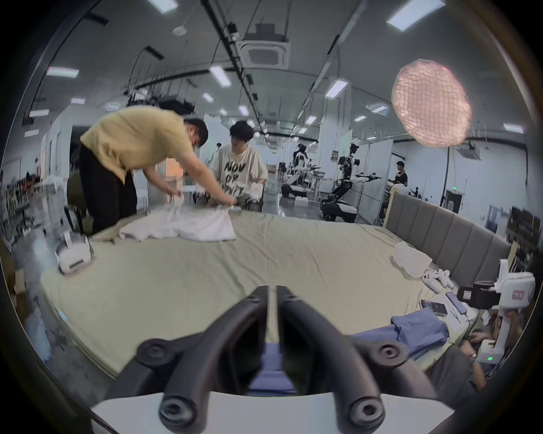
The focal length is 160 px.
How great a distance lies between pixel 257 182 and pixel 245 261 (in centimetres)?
98.5

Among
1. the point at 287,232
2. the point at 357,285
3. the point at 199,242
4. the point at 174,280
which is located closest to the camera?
the point at 174,280

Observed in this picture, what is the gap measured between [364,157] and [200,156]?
5.99m

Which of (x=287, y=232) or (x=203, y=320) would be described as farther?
(x=287, y=232)

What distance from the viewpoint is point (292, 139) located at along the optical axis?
704.3 centimetres

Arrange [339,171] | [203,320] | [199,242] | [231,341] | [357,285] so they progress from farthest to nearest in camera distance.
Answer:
[339,171] > [199,242] > [357,285] > [203,320] > [231,341]

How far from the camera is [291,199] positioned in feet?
13.94

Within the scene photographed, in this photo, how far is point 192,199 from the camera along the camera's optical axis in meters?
1.30

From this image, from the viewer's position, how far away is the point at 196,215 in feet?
3.08

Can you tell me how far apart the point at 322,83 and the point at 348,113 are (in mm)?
1626

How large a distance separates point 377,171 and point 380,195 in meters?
0.52

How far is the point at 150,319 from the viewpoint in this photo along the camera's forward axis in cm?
26.4

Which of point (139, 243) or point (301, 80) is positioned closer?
point (139, 243)

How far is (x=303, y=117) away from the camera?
6554 millimetres

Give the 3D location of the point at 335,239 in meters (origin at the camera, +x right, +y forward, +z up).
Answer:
(0.375, 0.898, -0.131)

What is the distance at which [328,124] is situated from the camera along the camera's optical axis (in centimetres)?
535.1

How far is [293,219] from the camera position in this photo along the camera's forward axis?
117.4cm

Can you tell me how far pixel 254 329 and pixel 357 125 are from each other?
8324 millimetres

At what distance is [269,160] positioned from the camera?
730.0cm

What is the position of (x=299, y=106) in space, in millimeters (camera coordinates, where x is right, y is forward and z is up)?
(1324, 6355, 5247)

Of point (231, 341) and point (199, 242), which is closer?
point (231, 341)

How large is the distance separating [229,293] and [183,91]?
26.312ft

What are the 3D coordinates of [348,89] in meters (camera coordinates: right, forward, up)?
(3.153, 4.702, 5.234)
